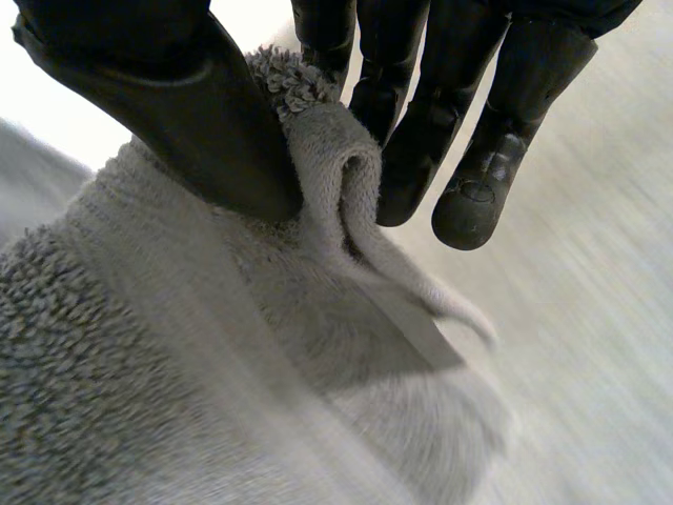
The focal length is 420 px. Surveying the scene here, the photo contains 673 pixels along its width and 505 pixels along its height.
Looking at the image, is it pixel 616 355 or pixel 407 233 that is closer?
pixel 616 355

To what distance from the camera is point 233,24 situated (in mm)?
802

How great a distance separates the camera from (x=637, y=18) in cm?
54.8

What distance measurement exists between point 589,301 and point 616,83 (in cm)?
29.1

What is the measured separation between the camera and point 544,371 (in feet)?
1.641

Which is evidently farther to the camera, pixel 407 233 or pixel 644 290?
pixel 407 233

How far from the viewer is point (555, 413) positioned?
19.06 inches

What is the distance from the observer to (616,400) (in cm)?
46.0

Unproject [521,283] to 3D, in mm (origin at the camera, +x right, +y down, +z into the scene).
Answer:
(245, 45, 536)

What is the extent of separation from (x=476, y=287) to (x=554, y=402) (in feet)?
0.538

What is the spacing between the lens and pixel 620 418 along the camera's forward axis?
0.454 meters

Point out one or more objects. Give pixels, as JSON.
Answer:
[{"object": "towel", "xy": [209, 348]}]

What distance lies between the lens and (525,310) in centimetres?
52.7

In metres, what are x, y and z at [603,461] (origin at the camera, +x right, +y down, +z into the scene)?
(0.299, 0.234, 0.453)

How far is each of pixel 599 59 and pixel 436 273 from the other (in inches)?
14.36

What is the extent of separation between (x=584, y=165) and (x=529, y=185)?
69mm

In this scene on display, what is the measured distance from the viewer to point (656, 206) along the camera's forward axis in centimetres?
48.6
